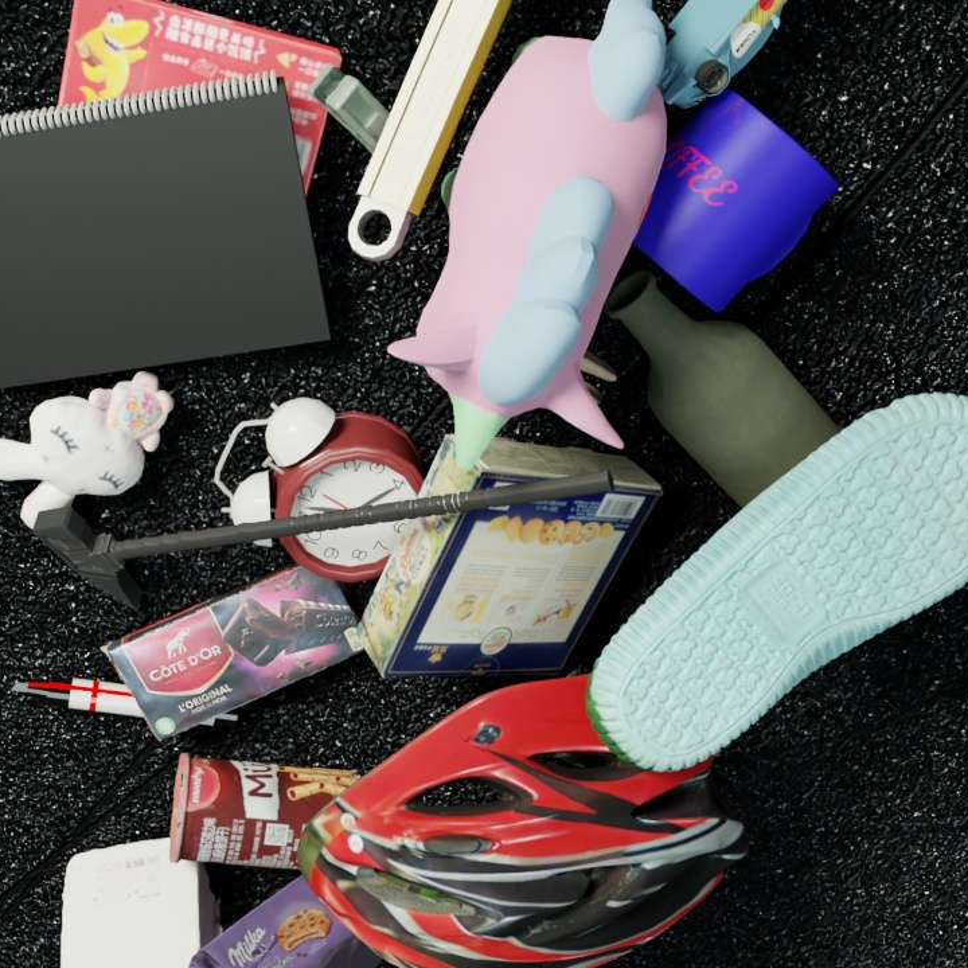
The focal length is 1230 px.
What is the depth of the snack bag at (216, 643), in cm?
78.0
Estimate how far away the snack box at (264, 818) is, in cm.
82.5
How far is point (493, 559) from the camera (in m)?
0.71
